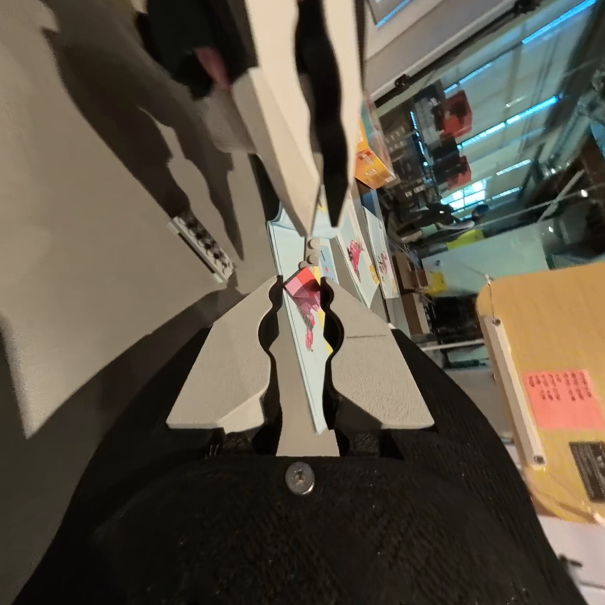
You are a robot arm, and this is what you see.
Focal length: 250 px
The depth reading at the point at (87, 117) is 130 mm.
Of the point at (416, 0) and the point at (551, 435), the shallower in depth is the point at (551, 435).
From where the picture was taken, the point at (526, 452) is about 350 mm away.
